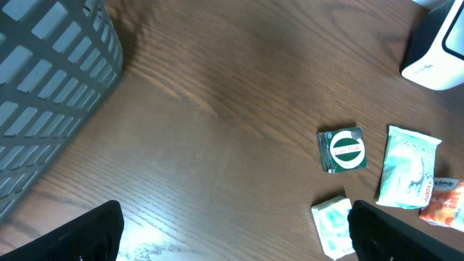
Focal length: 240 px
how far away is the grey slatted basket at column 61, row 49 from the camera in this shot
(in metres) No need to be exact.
0.18 m
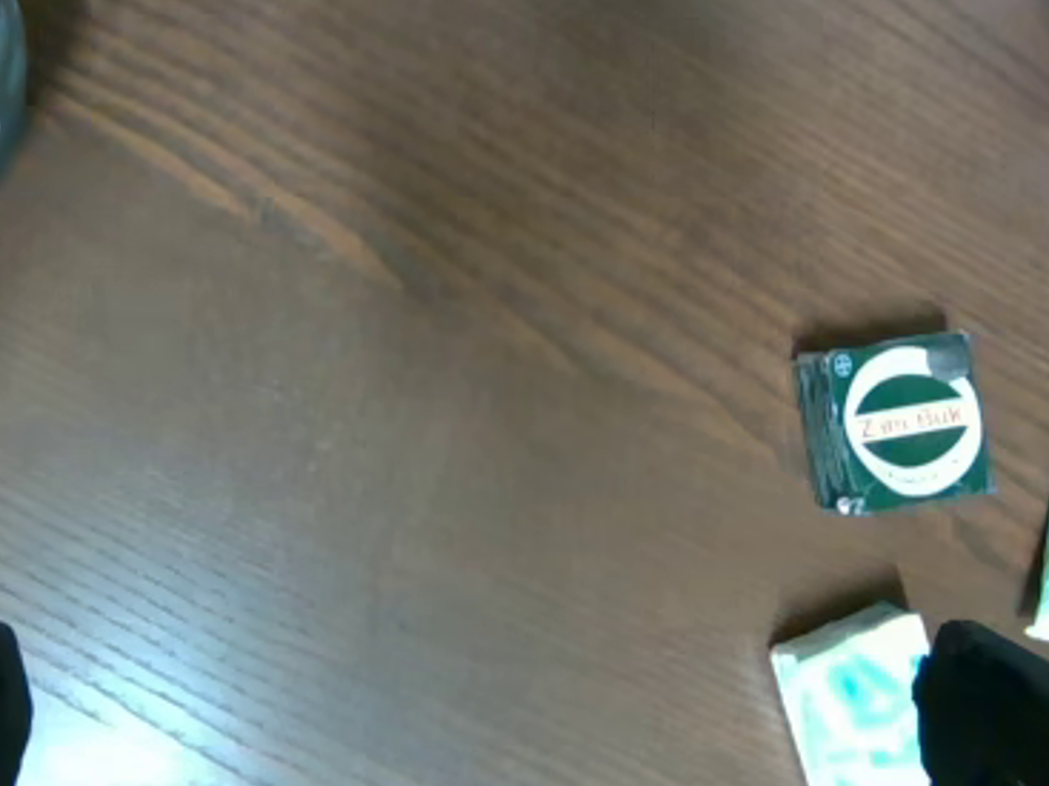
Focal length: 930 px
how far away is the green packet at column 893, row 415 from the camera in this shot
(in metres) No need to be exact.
0.34 m
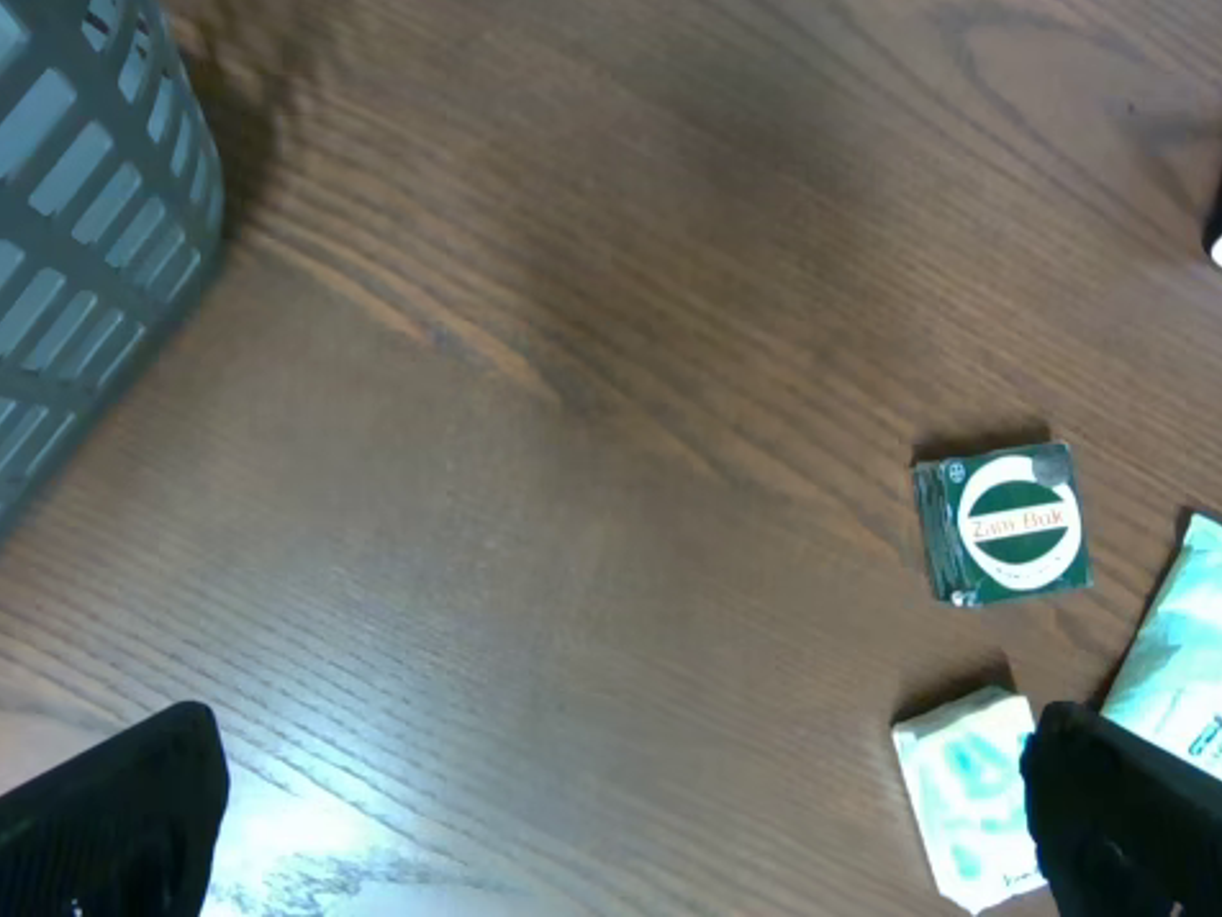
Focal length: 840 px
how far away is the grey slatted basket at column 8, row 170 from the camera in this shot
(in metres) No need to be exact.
0.18 m
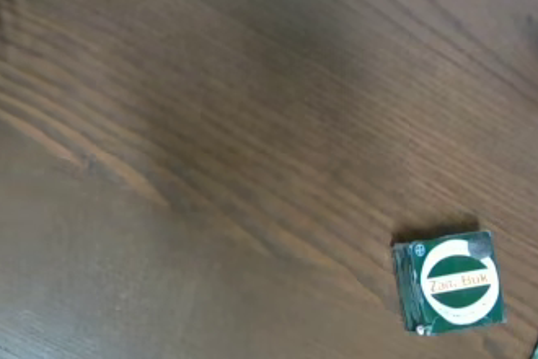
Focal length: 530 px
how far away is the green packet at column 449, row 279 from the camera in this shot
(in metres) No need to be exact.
0.35 m
